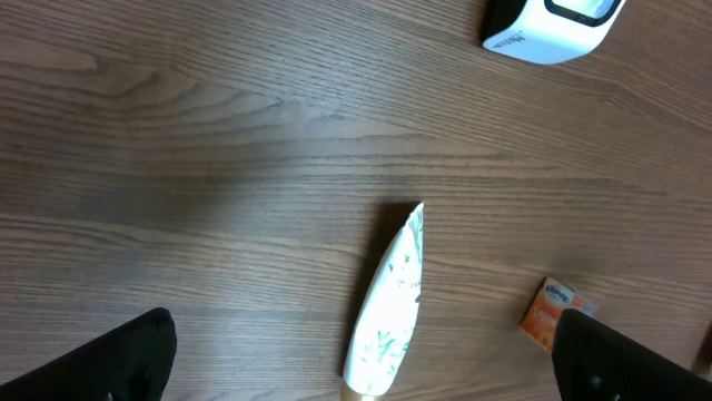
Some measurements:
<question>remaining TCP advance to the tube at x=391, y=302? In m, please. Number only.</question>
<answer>0.182</answer>
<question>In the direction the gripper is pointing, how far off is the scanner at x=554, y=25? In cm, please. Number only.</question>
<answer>24.7</answer>
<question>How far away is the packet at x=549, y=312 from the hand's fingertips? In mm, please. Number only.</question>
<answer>417</answer>
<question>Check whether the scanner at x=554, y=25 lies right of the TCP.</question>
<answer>Yes</answer>
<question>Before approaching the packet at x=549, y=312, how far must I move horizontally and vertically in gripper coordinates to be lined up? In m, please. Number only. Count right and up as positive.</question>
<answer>[0.229, -0.235]</answer>
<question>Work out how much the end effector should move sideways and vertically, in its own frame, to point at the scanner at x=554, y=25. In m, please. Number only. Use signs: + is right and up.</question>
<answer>[0.157, 0.073]</answer>
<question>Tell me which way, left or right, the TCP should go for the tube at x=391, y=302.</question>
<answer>right</answer>
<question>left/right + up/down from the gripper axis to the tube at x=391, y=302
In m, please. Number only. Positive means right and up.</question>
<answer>[0.031, -0.153]</answer>
